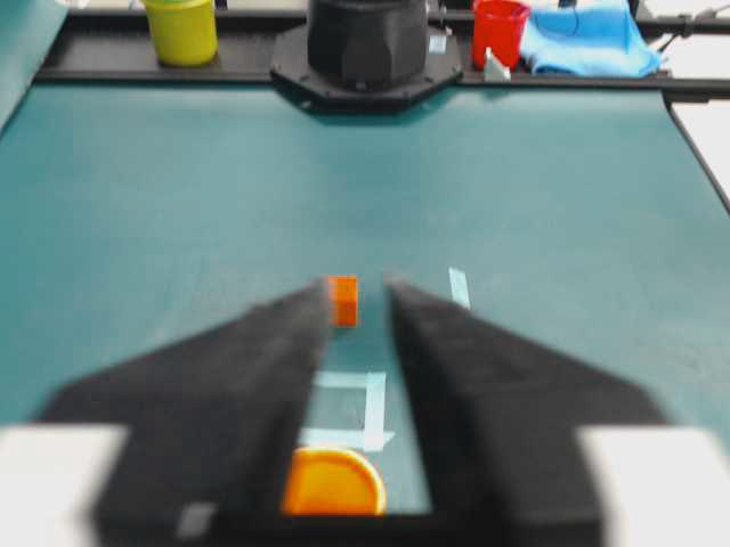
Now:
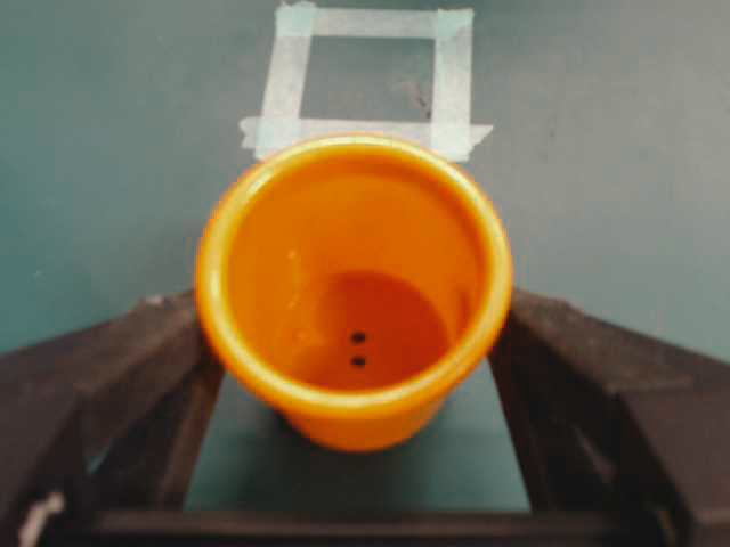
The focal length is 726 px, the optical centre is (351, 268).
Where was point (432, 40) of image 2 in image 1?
[365, 388]
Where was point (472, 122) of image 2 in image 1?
[384, 431]
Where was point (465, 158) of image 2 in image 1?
[380, 449]
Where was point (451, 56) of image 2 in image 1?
[374, 397]
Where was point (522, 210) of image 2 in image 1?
[407, 474]
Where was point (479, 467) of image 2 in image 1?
out of view
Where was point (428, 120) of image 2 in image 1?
[362, 429]
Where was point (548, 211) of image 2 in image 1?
[419, 475]
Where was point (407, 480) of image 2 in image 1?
out of view
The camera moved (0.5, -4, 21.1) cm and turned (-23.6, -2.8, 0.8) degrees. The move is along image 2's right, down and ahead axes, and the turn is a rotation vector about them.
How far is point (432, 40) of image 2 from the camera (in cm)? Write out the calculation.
Same point in image 1: (365, 388)
Lens distortion: small
Without the rotation = (365, 388) rotated by (23.6, 2.8, -0.8) degrees = (401, 84)
Shift in y = 84 − 40 = 44 px
Pixels from centre = 84 − 268 = -184 px
Depth = (focal length × move down − pixels from centre × move ahead) / shift = (726 × (-4) − (-184) × 21.1) / 44 = (-2904 − (-3882.4)) / 44 = 978.4 / 44 = 22.2 cm
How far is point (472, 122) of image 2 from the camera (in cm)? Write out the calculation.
Same point in image 1: (384, 431)
Lens distortion: small
Without the rotation = (384, 431) rotated by (23.6, 2.8, -0.8) degrees = (420, 127)
Shift in x = 420 − 472 = -52 px
Pixels from centre = 420 − 351 = 69 px
Depth = (focal length × move right − pixels from centre × move ahead) / shift = (726 × 0.5 − 69 × 21.1) / (-52) = (363 − 1455.9) / (-52) = -1092.9 / (-52) = 21.0 cm
